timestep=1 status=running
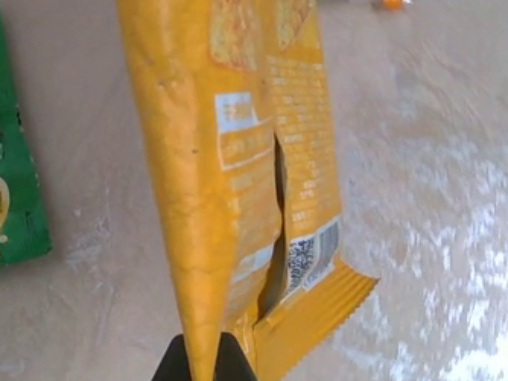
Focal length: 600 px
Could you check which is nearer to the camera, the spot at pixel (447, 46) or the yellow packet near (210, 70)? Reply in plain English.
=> Between the spot at pixel (447, 46) and the yellow packet near (210, 70), the one more in the foreground is the yellow packet near (210, 70).
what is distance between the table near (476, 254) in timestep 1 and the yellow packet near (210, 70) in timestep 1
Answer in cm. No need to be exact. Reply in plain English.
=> The estimated distance from the yellow packet near (210, 70) in timestep 1 to the table near (476, 254) in timestep 1 is 22 cm.
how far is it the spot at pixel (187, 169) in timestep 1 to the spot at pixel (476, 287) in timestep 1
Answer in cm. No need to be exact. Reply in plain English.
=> The 3D distance between the spot at pixel (187, 169) in timestep 1 and the spot at pixel (476, 287) in timestep 1 comes to 22 cm.
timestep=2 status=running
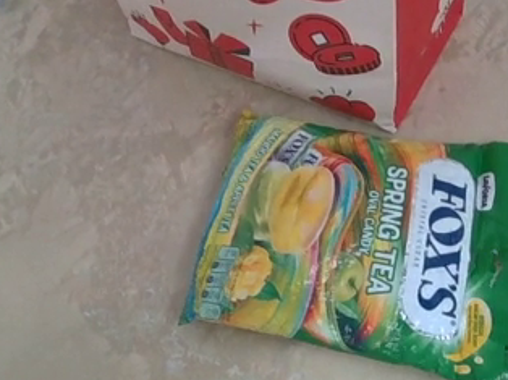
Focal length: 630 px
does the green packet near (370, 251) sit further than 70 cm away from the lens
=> no
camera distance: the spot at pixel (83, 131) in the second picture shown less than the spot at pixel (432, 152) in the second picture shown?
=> no
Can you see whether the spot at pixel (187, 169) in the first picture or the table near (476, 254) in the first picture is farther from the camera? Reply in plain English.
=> Between the spot at pixel (187, 169) in the first picture and the table near (476, 254) in the first picture, the more distant from the lens is the table near (476, 254) in the first picture.
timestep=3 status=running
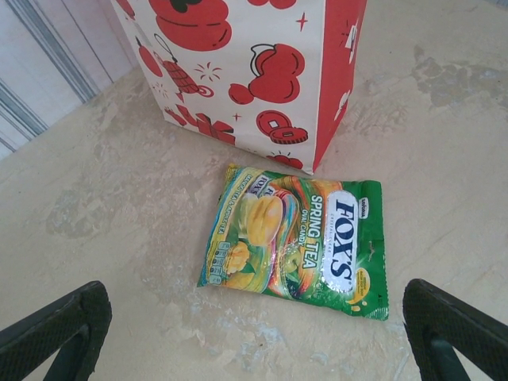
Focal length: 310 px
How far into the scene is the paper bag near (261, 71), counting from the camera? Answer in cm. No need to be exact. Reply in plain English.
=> The depth of the paper bag near (261, 71) is 24 cm.
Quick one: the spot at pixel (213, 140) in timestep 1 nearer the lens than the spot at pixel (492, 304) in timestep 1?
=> yes
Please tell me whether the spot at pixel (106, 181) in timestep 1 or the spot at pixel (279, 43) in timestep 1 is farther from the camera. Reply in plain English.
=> When the spot at pixel (106, 181) in timestep 1 and the spot at pixel (279, 43) in timestep 1 are compared by camera distance, the farther is the spot at pixel (106, 181) in timestep 1.
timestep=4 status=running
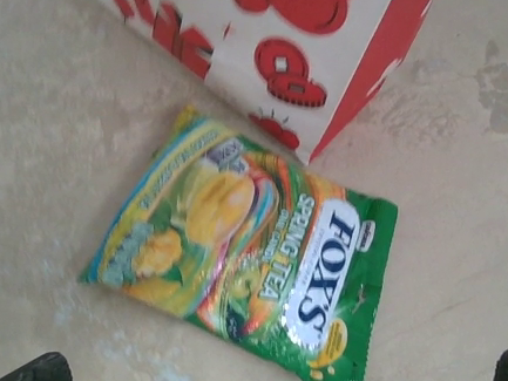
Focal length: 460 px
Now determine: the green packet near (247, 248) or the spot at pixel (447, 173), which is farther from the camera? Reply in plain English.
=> Given the green packet near (247, 248) and the spot at pixel (447, 173), the farther one from the lens is the spot at pixel (447, 173).
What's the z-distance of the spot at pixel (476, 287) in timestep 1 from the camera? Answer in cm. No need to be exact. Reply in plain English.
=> The distance from the camera to the spot at pixel (476, 287) in timestep 1 comes out to 26 cm.
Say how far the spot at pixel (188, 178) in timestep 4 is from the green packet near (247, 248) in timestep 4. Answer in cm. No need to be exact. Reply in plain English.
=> The distance from the spot at pixel (188, 178) in timestep 4 to the green packet near (247, 248) in timestep 4 is 6 cm.
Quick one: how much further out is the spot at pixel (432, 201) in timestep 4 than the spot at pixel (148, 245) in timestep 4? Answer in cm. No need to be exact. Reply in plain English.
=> The range offset of the spot at pixel (432, 201) in timestep 4 beyond the spot at pixel (148, 245) in timestep 4 is 9 cm.
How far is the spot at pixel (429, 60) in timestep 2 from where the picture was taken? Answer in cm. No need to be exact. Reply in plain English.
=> Looking through the camera, the spot at pixel (429, 60) in timestep 2 is about 38 cm away.
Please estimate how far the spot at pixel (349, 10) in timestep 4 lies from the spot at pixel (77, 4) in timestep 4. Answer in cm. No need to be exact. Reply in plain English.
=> The spot at pixel (77, 4) in timestep 4 lies at a distance from the spot at pixel (349, 10) in timestep 4 of about 23 cm.
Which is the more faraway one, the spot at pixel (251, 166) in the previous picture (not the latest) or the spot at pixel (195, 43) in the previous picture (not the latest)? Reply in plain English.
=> Between the spot at pixel (251, 166) in the previous picture (not the latest) and the spot at pixel (195, 43) in the previous picture (not the latest), the greater distance from the camera belongs to the spot at pixel (251, 166) in the previous picture (not the latest).
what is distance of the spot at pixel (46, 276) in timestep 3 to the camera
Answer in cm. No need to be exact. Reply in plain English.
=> The camera depth at the spot at pixel (46, 276) in timestep 3 is 32 cm.
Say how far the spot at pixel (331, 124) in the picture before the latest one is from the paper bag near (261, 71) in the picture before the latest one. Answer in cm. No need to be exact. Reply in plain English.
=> The distance of the spot at pixel (331, 124) in the picture before the latest one from the paper bag near (261, 71) in the picture before the latest one is about 11 cm.
